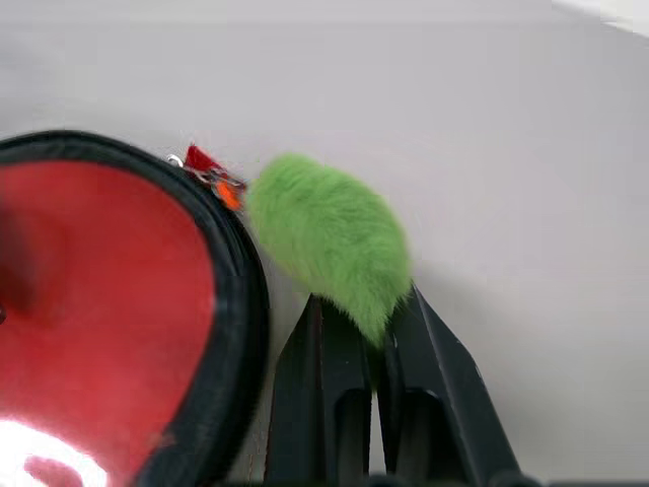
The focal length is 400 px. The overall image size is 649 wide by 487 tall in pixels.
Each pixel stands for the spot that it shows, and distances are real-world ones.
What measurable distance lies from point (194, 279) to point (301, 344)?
0.061m

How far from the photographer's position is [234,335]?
108mm

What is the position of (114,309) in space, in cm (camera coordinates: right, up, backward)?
(-5.9, -1.9, -11.3)

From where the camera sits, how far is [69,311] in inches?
4.45

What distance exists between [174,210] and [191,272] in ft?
0.083

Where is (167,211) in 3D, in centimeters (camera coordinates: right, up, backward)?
(-5.0, 1.0, -13.1)

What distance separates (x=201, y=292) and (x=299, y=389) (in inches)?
2.42

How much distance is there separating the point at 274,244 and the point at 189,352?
4.4cm

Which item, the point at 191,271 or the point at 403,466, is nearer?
the point at 403,466

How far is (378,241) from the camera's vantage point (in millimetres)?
73

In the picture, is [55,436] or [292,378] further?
[55,436]

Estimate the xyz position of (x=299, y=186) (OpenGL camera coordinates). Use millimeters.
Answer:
(-4, 11, -79)

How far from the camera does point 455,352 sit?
6.6 centimetres

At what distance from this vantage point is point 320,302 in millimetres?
72

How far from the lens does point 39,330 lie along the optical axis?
0.363 feet

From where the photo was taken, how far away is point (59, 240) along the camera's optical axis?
126mm

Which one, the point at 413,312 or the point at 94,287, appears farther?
the point at 94,287

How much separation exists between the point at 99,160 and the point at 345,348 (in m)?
0.128

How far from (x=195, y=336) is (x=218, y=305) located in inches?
0.40

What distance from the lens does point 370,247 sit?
0.072 m

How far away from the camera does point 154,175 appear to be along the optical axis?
14.0 cm
